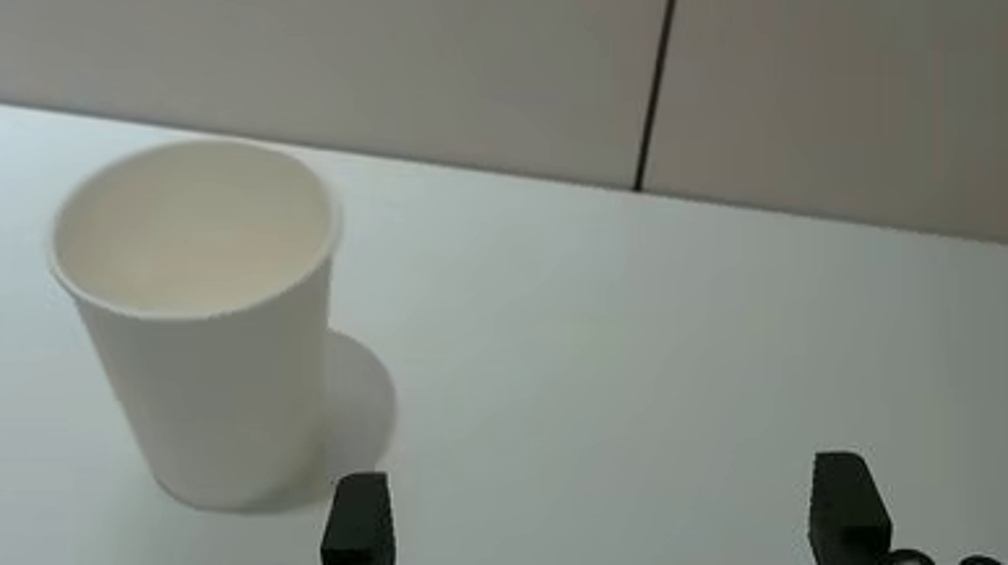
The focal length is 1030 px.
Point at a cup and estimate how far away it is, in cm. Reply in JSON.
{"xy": [194, 251], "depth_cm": 36.8}
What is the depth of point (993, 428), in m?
0.442
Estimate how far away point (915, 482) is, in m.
0.416
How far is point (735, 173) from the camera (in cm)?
52.6
